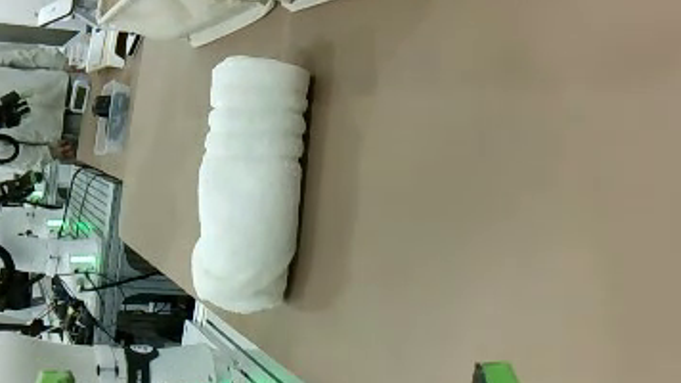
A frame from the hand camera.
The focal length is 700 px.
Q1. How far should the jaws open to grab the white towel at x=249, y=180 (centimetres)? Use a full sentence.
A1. For the white towel at x=249, y=180, the width is 8.5 cm.

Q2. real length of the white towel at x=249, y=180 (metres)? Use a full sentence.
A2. The object referred to as the white towel at x=249, y=180 is roughly 0.212 m long.

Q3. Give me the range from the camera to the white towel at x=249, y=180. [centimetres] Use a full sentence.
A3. From the lens, the white towel at x=249, y=180 is about 55.1 cm away.

